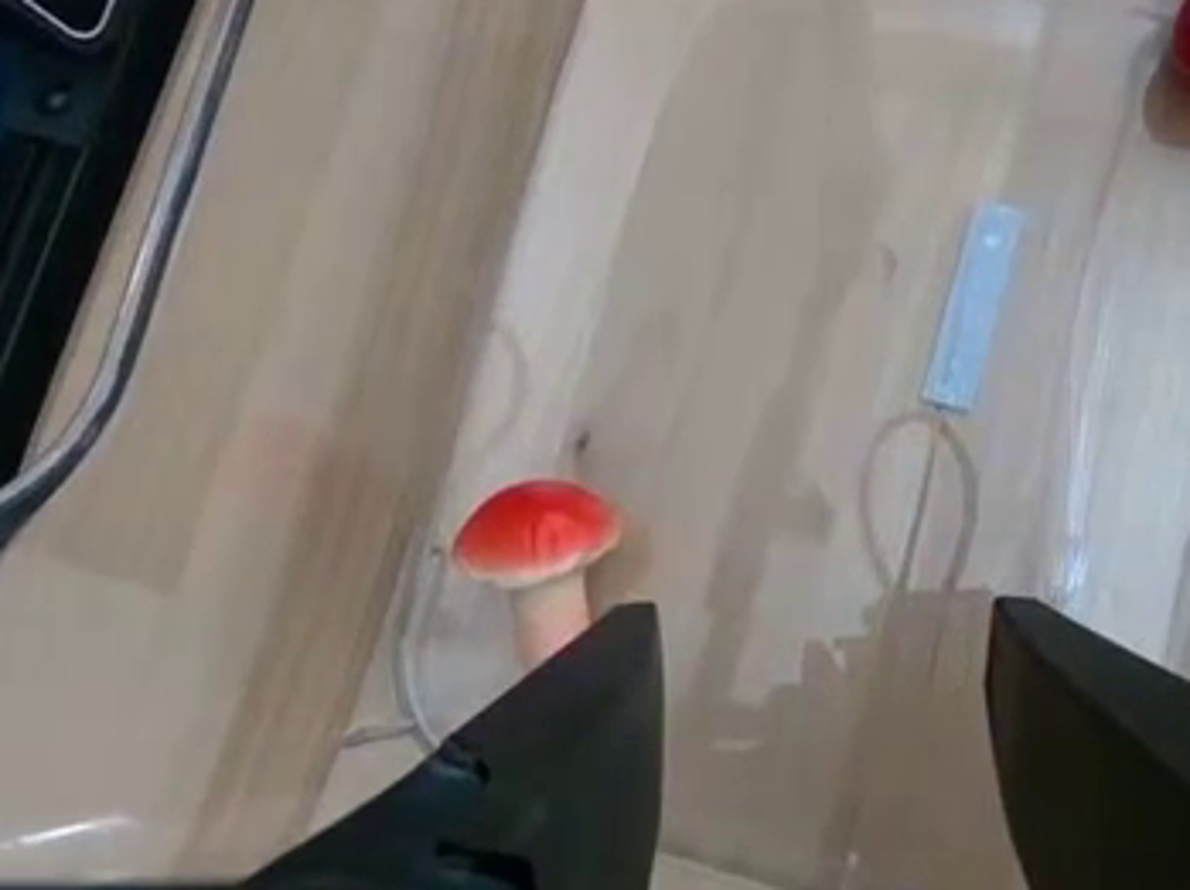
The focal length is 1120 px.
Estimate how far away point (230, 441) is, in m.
0.228
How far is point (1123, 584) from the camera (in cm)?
19.3
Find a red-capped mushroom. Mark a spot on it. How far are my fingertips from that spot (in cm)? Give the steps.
Where the fingertips would meet: at (819, 674), depth ~ 10.9 cm
Red-capped mushroom: at (540, 530), depth ~ 18.5 cm
Forward = object depth - fingertip depth = 18.5 - 10.9 = 7.6 cm
Right of the fingertips ~ -3.9 cm
Down from the fingertips ~ -1.1 cm
Straight-line distance = sqrt(forward**2 + right**2 + down**2) = sqrt(7.6**2 + (-3.9)**2 + (-1.1)**2) = 8.6 cm
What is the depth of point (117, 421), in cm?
23.4
